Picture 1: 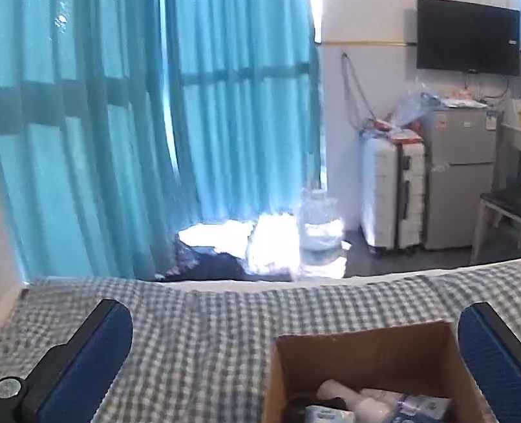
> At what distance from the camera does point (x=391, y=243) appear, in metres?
2.1
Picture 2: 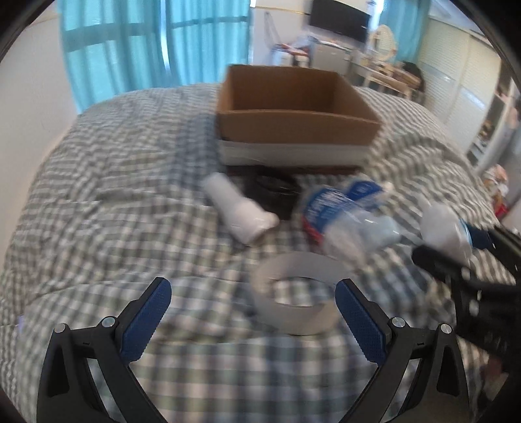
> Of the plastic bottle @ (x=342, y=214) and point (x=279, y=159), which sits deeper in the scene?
point (x=279, y=159)
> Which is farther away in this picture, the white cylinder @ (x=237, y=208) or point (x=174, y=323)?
white cylinder @ (x=237, y=208)
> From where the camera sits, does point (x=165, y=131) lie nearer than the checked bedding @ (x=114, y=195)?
nope
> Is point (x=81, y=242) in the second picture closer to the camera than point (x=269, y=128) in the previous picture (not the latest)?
yep
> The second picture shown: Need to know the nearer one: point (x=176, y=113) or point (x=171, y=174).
point (x=171, y=174)
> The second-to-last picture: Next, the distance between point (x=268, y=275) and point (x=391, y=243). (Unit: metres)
0.7
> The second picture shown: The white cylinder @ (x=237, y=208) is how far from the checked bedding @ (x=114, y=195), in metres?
0.2
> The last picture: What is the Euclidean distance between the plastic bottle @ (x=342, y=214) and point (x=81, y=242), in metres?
0.3
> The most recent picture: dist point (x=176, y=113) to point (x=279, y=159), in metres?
0.3
